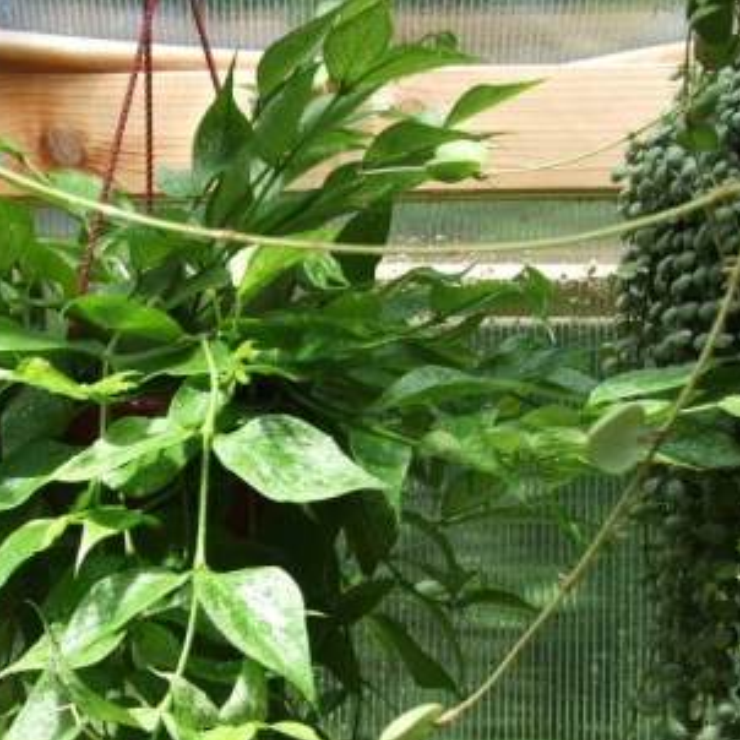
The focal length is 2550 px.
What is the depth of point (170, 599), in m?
1.479
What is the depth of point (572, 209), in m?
2.248
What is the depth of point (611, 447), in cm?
119.5
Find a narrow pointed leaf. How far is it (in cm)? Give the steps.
Position in the image: (292, 461)
Edge pixels: (214, 439), (385, 486)
Size in pixels = √((385 − 214)² + (486 − 439)²) = 177 px
Real size ≈ 10.1 cm
Distance = focal length × real size / size in pixels = 2550 × 10.1 / 177 = 145.5 cm
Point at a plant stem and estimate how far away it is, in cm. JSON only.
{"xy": [694, 376], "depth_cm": 125.5}
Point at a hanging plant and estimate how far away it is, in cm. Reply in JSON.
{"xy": [175, 518], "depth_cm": 157.9}
